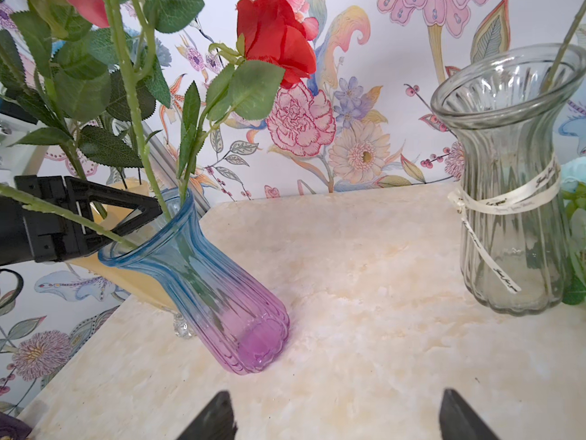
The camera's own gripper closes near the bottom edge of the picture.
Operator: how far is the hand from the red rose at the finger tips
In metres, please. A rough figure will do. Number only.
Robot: 0.25
